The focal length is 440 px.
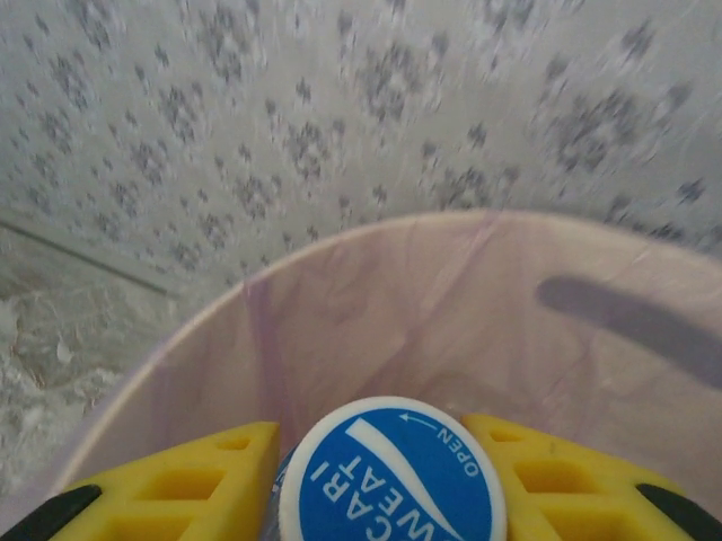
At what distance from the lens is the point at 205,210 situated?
42.7cm

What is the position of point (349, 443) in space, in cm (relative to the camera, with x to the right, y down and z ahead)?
(-0.2, 2.4, 6.1)

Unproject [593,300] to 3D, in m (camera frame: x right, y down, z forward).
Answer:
(0.099, 0.013, 0.188)

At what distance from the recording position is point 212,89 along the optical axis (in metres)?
0.317

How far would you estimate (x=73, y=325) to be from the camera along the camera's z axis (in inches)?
19.04

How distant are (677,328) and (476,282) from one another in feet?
0.260

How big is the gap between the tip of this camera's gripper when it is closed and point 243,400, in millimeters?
91

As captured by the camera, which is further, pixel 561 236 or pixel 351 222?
pixel 351 222

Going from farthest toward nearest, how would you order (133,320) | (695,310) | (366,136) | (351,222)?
(133,320), (351,222), (366,136), (695,310)

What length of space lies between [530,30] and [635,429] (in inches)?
7.67

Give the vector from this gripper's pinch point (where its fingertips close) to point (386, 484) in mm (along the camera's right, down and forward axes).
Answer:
(2, -7, -36)

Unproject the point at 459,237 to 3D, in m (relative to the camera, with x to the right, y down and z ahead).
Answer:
(0.040, -0.014, 0.181)

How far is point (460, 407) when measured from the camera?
10.19 inches

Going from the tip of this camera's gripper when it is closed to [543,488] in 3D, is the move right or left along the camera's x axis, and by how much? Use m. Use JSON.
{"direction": "right", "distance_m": 0.028}

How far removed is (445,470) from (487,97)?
226 millimetres

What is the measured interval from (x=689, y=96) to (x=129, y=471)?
0.257m

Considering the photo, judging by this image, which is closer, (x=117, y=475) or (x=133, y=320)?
(x=117, y=475)

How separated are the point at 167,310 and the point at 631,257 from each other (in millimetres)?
467

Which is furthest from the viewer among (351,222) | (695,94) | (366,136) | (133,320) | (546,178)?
(133,320)

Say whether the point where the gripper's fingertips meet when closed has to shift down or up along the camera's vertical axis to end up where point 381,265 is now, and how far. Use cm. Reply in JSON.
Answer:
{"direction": "up", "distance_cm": 3.8}

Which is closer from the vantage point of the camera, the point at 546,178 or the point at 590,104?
the point at 590,104

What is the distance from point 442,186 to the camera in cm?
29.5

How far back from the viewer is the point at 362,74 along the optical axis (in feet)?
0.859

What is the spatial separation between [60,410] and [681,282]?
19.75 inches

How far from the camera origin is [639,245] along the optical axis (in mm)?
169

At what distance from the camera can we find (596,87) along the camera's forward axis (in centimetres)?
21.5

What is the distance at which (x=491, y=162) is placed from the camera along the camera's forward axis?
267 mm
